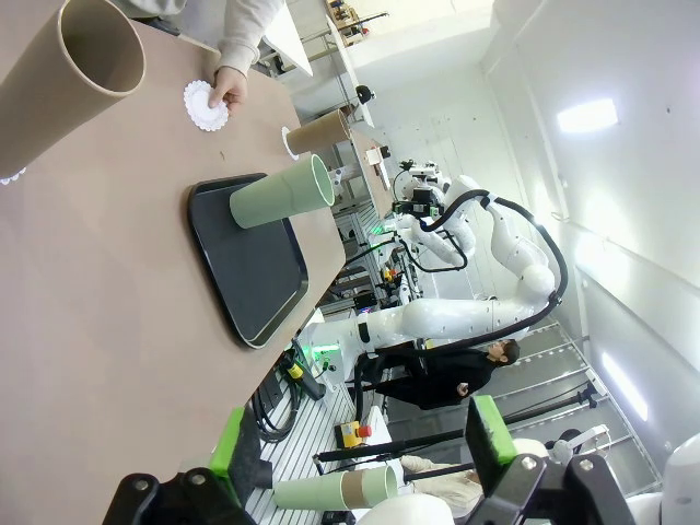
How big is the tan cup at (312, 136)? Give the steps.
Actual span ≈ 16.6 cm
Edges: (288, 145), (347, 123)
Apparent span = sqrt((347 - 288)^2 + (145 - 123)^2) = 63 px
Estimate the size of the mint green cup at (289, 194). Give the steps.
Actual span ≈ 16.9 cm
Edges: (235, 219), (328, 177)
Apparent span = sqrt((328 - 235)^2 + (219 - 177)^2) = 102 px
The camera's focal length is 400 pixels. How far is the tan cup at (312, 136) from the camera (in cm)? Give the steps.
Depth = focal length * actual span / apparent span = 400 * 16.6 / 63 = 105.4 cm
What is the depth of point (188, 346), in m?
0.447
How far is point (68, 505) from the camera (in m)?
0.219
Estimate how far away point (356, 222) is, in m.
2.539
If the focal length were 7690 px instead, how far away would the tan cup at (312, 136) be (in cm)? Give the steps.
Depth = focal length * actual span / apparent span = 7690 * 16.6 / 63 = 2026.3 cm
